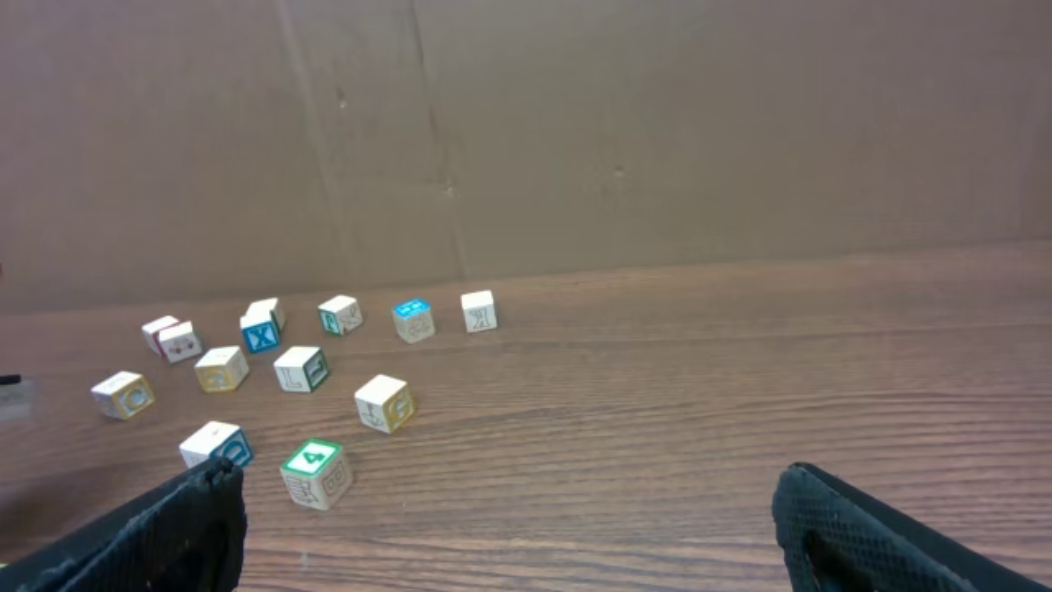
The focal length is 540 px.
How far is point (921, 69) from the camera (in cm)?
50.7
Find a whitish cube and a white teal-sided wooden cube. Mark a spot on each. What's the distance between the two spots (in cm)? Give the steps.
Whitish cube: pixel (122, 393), depth ≈ 46.4 cm
White teal-sided wooden cube: pixel (316, 469), depth ≈ 33.5 cm
Offset across the image ≈ 22.2 cm
Depth offset = 46.4 - 33.5 = 12.9 cm
Distance = √(offset across the image² + depth offset²) = √(22.2² + 12.9²) = 25.7 cm
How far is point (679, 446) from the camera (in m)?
0.35
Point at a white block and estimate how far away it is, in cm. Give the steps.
Location: (385, 402)
Edge pixels: (368, 384), (401, 422)
Size in the image = √((401 - 368)² + (422 - 384)²) = 50 px
Real size ≈ 3.9 cm
Distance from the camera = focal length · real size / size in the image = 540 · 3.9 / 50 = 42.1 cm
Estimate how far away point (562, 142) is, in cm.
57.4
